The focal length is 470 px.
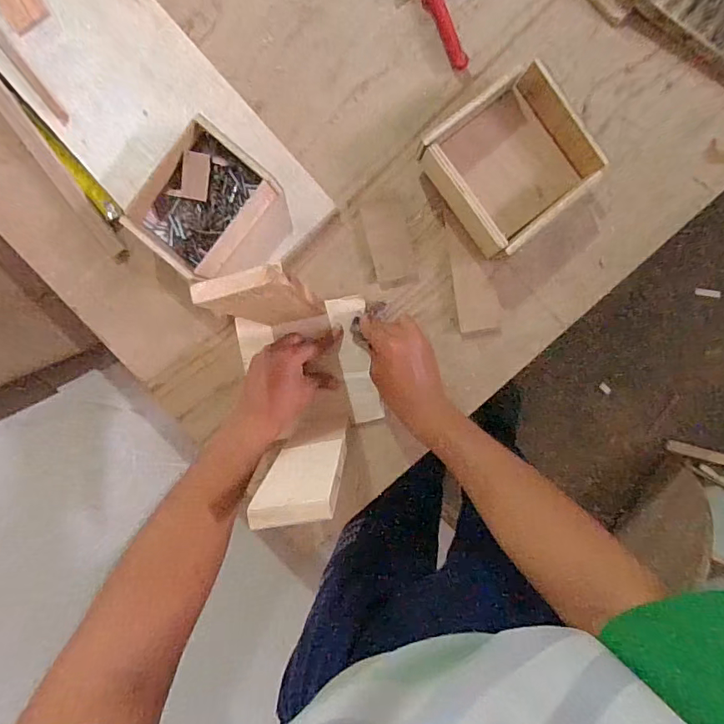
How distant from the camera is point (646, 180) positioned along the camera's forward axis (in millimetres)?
537

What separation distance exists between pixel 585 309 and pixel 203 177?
0.467m

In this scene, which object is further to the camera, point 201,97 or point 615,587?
point 201,97

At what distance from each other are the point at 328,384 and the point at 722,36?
0.577 m

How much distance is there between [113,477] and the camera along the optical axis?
0.936 metres

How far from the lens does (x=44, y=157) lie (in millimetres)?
569

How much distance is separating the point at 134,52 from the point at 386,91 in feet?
0.961

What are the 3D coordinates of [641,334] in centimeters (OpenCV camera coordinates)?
(27.7, -2.7, 45.6)

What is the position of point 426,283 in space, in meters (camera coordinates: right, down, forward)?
(0.077, -0.094, 0.556)

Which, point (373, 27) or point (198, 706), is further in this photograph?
point (198, 706)

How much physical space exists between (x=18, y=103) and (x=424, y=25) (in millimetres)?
487

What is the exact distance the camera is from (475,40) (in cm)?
54.4

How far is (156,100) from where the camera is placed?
55.1cm

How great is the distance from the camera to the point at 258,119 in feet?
1.800

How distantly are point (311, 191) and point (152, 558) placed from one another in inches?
16.32

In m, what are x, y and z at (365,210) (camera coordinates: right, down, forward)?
(0.005, -0.180, 0.557)

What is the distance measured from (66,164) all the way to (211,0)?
0.259 metres

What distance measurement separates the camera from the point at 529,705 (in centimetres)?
25.0

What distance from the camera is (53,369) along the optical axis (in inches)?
39.07

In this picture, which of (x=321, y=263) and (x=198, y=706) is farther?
(x=198, y=706)

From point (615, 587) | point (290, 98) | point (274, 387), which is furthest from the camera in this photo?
point (290, 98)

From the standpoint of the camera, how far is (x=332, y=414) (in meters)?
0.562

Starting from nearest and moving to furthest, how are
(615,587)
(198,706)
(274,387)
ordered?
(615,587) < (274,387) < (198,706)
